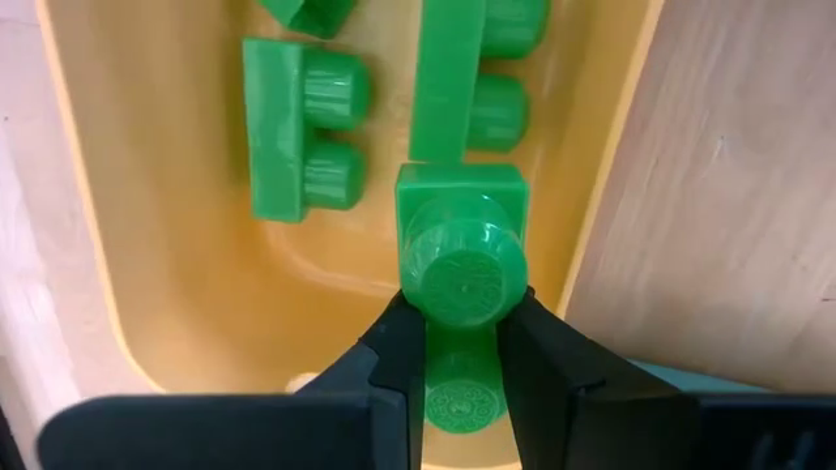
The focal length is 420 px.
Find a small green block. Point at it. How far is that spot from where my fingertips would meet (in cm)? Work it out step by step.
Where the fingertips would meet: pixel (460, 312), depth ≈ 11.0 cm
Small green block: pixel (472, 103), depth ≈ 13.8 cm
Forward = object depth - fingertip depth = 13.8 - 11.0 = 2.8 cm
Right of the fingertips ≈ 0.6 cm
Down from the fingertips ≈ -6.3 cm
Distance = √(forward² + right² + down²) = √(2.8² + 0.6² + (-6.3)²) = 6.9 cm
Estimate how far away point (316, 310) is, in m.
0.188
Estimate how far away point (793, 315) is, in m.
0.182
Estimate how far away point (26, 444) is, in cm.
3.6
